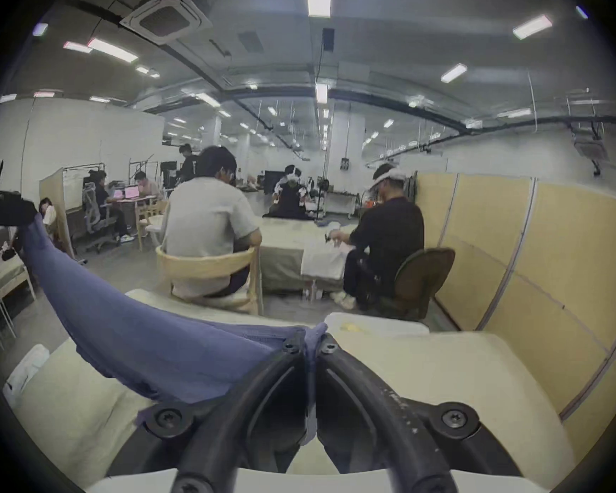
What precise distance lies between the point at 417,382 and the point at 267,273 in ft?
4.670

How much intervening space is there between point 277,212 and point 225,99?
16.429ft

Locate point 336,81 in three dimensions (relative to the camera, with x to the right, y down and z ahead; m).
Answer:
(0.835, -5.195, 4.908)

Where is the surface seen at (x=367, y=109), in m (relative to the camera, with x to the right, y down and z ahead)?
(1.806, -4.245, 5.098)

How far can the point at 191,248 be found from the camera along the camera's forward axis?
0.798 metres

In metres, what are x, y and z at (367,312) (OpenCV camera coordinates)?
(0.514, 0.570, 1.625)

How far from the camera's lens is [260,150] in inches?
273.76

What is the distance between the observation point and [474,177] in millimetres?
1355

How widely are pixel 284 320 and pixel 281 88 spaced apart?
5.948 m

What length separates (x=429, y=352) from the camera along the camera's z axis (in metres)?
0.632

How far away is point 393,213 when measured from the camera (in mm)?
1078

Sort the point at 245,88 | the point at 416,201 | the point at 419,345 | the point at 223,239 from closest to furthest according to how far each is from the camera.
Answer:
the point at 419,345, the point at 223,239, the point at 416,201, the point at 245,88

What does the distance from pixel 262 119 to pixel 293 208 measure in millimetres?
5891

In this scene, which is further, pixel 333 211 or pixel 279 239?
pixel 333 211

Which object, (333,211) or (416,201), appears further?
(333,211)

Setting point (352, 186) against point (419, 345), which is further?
point (352, 186)

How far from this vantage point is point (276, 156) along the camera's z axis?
693.9 cm

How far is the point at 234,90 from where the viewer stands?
4.538 metres

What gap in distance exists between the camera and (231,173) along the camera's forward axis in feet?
3.476

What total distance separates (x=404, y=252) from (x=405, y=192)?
5.757 ft

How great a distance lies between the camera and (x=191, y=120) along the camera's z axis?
19.136 feet

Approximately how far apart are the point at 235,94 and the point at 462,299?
6.868 m

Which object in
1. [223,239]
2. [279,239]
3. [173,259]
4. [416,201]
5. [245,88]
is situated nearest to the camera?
[173,259]
